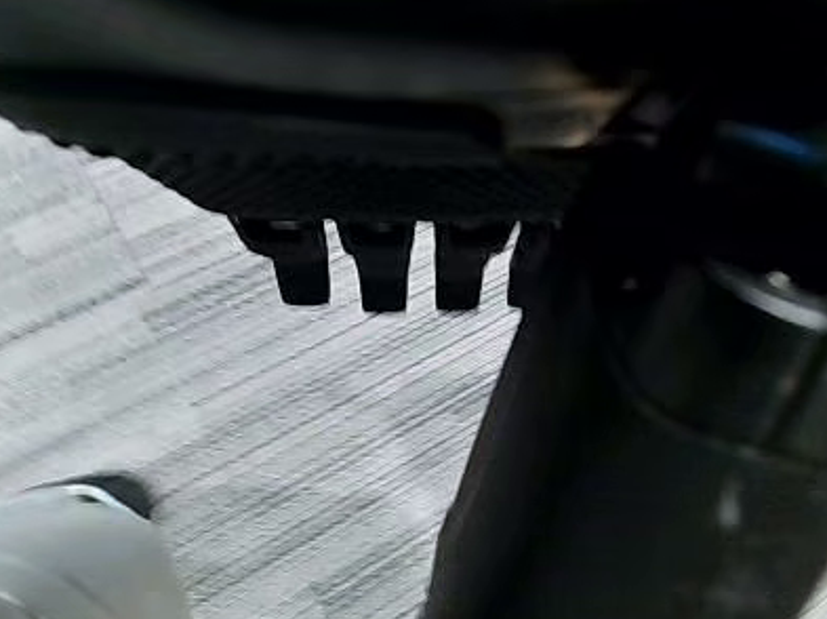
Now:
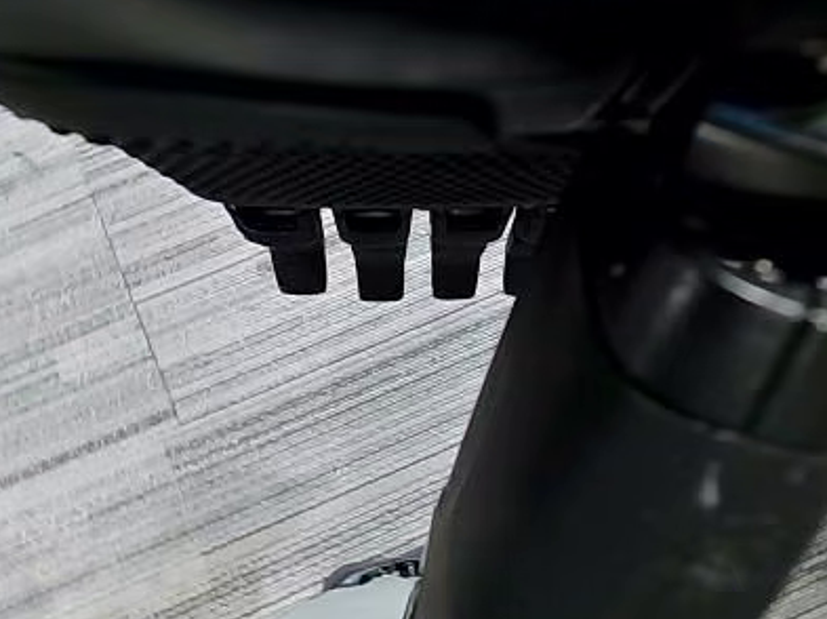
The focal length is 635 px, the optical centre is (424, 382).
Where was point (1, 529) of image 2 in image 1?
out of view
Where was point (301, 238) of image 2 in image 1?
on the gripper
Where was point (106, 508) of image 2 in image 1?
[86, 371]
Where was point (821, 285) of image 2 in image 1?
on the gripper
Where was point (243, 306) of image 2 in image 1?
hidden
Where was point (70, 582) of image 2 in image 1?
[56, 443]
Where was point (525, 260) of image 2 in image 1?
on the gripper
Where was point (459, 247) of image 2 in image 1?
on the gripper
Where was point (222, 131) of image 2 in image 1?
on the gripper
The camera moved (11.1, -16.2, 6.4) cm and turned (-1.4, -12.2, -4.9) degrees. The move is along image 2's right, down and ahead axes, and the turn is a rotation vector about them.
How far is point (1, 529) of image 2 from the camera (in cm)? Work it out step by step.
In image 1: out of view, so can't triangulate
Estimated depth: about 58.3 cm
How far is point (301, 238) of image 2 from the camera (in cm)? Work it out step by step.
In image 1: it moves with the camera, so can't triangulate
Estimated depth: about 13.0 cm
